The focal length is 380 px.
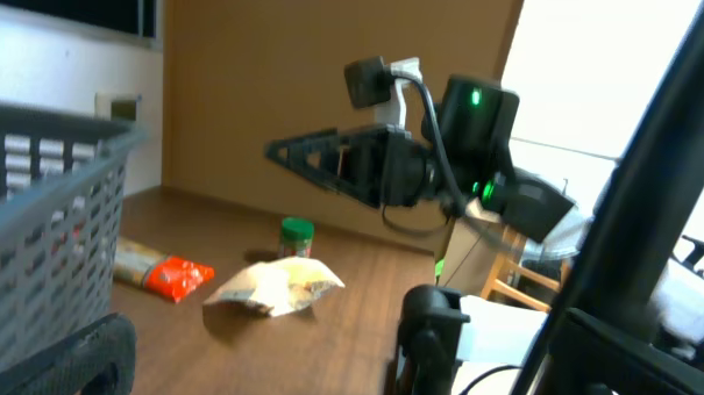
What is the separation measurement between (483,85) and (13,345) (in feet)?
1.36

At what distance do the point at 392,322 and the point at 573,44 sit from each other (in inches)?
88.71

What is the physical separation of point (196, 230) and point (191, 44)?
0.49 m

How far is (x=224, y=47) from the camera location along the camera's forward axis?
972 mm

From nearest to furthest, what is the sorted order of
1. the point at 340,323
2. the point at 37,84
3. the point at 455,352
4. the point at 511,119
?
the point at 511,119, the point at 455,352, the point at 340,323, the point at 37,84

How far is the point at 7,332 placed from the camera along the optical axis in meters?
0.25

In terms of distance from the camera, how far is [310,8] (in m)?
0.91

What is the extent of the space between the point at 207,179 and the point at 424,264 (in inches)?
25.52

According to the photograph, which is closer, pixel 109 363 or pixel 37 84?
pixel 109 363

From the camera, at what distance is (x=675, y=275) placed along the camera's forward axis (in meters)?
0.35

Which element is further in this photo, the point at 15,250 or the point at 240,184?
the point at 240,184

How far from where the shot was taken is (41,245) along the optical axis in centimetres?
26.0

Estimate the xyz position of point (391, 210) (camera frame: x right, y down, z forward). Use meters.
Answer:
(0.105, 0.036, 1.007)

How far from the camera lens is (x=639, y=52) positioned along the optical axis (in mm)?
2126

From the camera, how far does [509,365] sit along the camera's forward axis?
0.41 meters

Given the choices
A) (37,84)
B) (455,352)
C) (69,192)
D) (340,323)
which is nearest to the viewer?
(69,192)

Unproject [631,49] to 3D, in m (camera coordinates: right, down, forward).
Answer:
(1.609, -0.855, 2.129)

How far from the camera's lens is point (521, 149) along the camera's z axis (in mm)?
2398

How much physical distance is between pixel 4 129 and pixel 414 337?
54.7cm

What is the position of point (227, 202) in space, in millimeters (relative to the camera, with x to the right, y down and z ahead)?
(-350, 15, 1070)

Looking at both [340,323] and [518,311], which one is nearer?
[518,311]

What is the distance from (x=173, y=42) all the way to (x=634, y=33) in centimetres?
241.3

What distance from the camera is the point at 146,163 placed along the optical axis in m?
1.02
